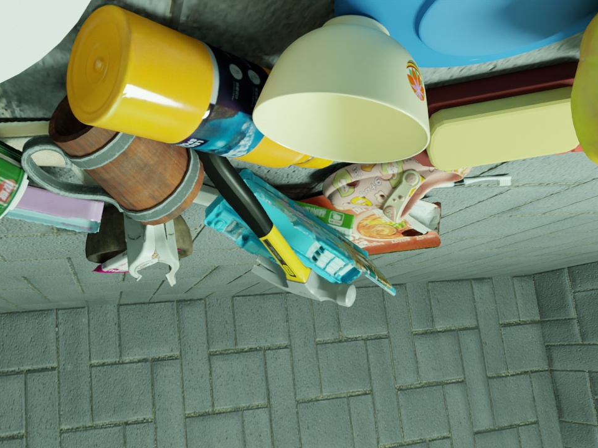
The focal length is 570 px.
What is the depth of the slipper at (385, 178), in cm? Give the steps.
Edges: (322, 185), (471, 170)
True size parallel to the image plane ≈ 19.5 cm
Size in pixels = √((471 − 322)² + (185 − 170)²) = 150 px
Distance from the camera = focal length × true size ÷ size in pixels = 570 × 19.5 ÷ 150 = 74.1 cm
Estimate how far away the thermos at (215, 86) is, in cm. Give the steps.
Edges: (69, 100), (331, 161)
True size parallel to the image plane ≈ 20.9 cm
Size in pixels = √((331 − 69)² + (161 − 100)²) = 269 px
Distance from the camera = focal length × true size ÷ size in pixels = 570 × 20.9 ÷ 269 = 44.3 cm
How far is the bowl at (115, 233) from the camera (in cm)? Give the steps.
Edges: (85, 240), (190, 234)
True size parallel to the image plane ≈ 16.3 cm
Size in pixels = √((190 − 85)² + (240 − 234)²) = 105 px
Distance from the camera = focal length × true size ÷ size in pixels = 570 × 16.3 ÷ 105 = 88.5 cm
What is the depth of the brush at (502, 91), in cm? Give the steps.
Edges: (413, 157), (576, 63)
True size parallel to the image plane ≈ 17.6 cm
Size in pixels = √((576 − 413)² + (157 − 63)²) = 188 px
Distance from the camera = focal length × true size ÷ size in pixels = 570 × 17.6 ÷ 188 = 53.4 cm
